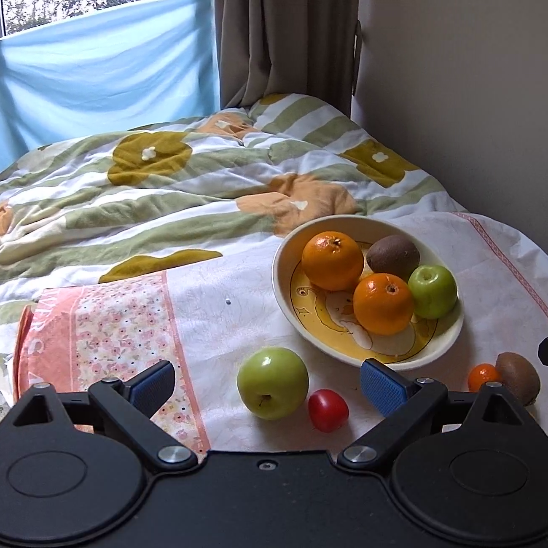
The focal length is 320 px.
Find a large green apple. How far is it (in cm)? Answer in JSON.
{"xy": [273, 381], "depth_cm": 21.1}
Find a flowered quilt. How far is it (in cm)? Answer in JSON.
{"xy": [104, 208], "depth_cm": 66.9}
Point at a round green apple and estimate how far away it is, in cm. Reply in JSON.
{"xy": [432, 286], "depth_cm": 26.6}
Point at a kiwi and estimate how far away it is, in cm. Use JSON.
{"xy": [395, 256], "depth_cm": 30.5}
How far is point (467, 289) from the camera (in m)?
0.33
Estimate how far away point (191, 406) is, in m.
0.24
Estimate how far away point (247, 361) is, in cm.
22.3
